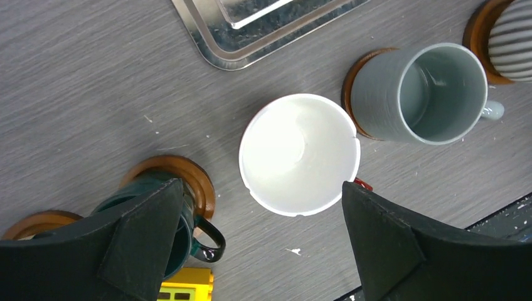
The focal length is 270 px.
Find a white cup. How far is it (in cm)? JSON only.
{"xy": [300, 153], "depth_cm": 31.0}
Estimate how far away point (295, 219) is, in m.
0.349
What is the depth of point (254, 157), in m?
0.267
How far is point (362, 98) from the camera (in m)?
0.289
